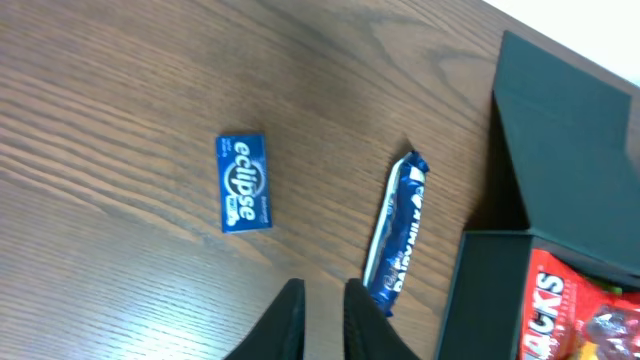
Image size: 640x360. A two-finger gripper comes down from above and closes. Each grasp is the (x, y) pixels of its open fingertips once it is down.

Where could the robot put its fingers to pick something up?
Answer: [[356, 212], [425, 243]]

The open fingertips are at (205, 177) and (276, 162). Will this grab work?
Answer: Yes

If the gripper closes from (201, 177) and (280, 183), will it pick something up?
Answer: Yes

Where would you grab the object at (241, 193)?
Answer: [[205, 187], [278, 182]]

